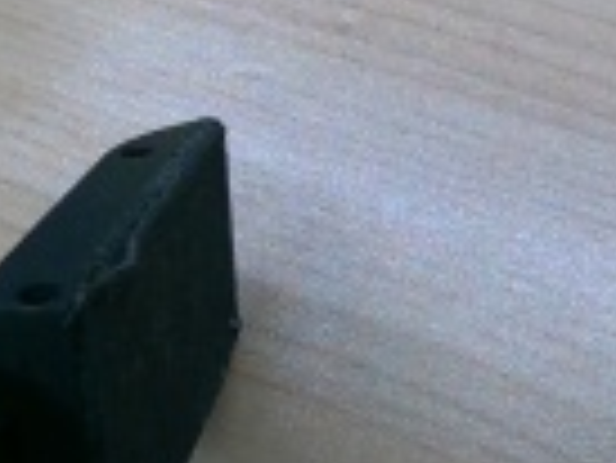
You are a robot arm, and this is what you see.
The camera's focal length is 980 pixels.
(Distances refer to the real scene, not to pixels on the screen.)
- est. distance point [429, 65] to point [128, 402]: 63 mm
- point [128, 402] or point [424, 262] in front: point [128, 402]
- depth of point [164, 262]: 78 mm
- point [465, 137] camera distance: 114 mm
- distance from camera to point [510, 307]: 105 mm
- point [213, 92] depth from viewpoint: 121 mm
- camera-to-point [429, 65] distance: 119 mm
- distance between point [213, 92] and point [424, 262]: 34 mm
